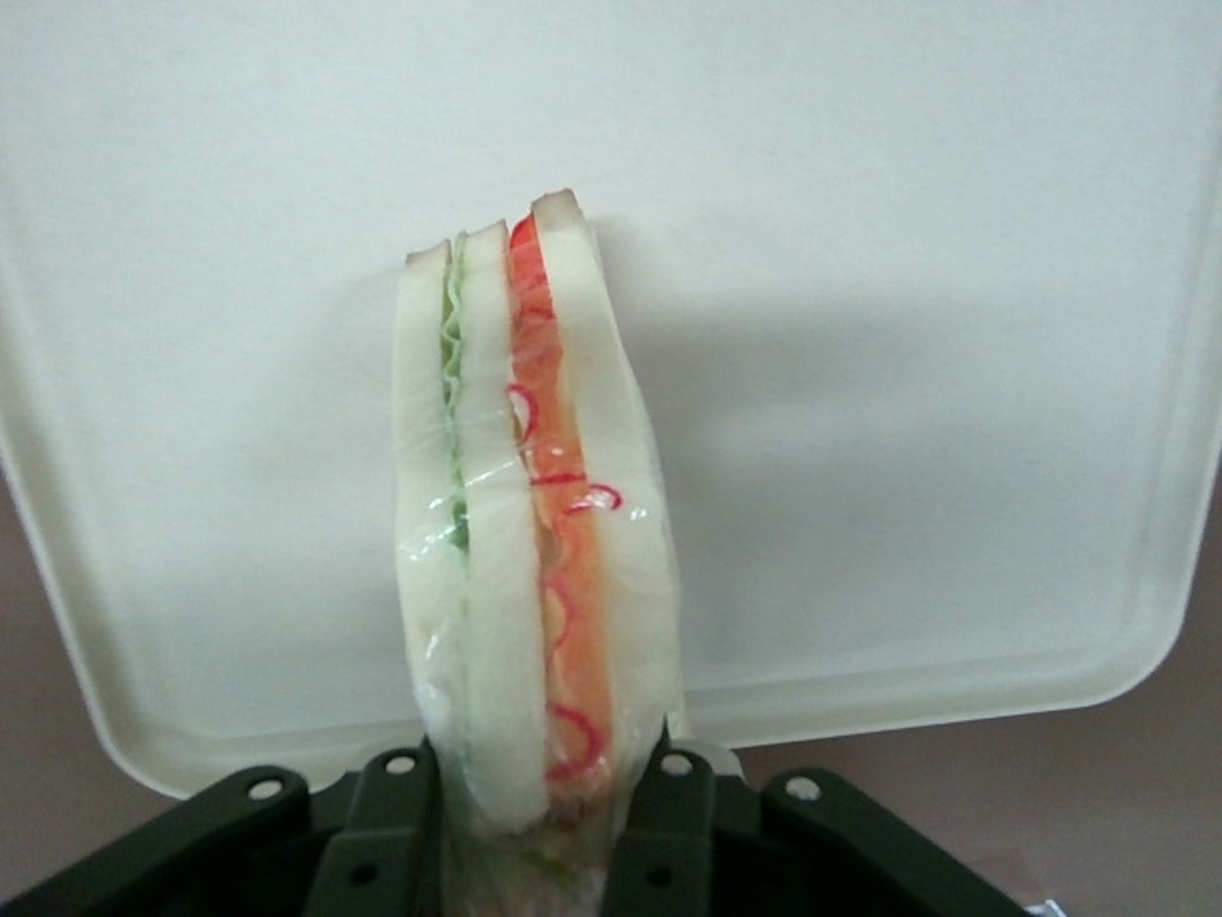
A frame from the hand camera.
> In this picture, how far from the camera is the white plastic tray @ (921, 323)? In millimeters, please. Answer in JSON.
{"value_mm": 229}
